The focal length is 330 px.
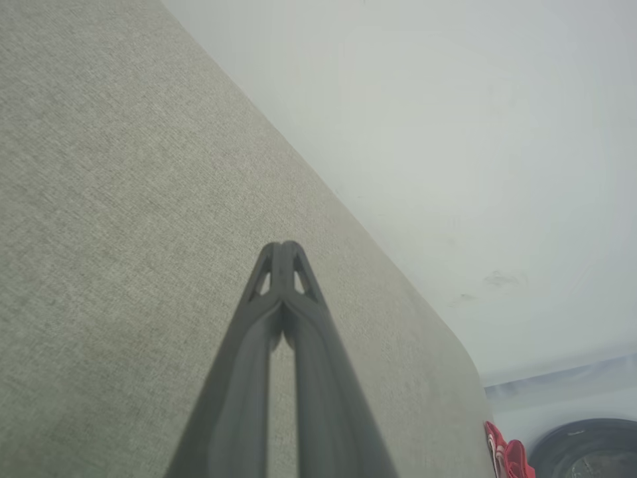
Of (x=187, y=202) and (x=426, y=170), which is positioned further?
(x=426, y=170)

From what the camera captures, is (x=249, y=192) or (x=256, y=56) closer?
(x=249, y=192)

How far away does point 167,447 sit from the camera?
0.495ft

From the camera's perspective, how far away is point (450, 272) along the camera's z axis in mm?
847

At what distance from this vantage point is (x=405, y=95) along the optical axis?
0.582m

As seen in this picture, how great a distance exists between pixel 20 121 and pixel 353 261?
0.334 metres

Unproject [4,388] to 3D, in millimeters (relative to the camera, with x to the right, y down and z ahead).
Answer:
(-120, 58, 113)

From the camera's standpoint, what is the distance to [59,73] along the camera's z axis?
0.602 ft

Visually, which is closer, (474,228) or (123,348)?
(123,348)

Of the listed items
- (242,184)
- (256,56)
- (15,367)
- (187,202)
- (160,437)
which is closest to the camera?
(15,367)

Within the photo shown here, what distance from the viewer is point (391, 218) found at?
0.753 meters

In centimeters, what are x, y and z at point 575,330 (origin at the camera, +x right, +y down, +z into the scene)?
(71.4, 25.4, 94.0)

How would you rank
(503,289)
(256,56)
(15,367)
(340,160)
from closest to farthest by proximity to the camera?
(15,367), (256,56), (340,160), (503,289)

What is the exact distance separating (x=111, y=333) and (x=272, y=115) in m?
0.547

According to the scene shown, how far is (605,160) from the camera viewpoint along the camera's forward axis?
0.644 meters

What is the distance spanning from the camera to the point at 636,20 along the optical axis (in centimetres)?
49.3

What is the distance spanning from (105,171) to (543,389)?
4.284 ft

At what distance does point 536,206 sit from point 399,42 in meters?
0.453

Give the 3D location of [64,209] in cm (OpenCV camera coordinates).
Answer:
(-12.9, -1.5, 15.3)

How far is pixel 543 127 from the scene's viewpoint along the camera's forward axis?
1.996 feet

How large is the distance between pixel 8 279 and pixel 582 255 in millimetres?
996

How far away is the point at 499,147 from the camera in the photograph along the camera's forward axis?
635 mm

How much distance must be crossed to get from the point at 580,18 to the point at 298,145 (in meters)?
0.496
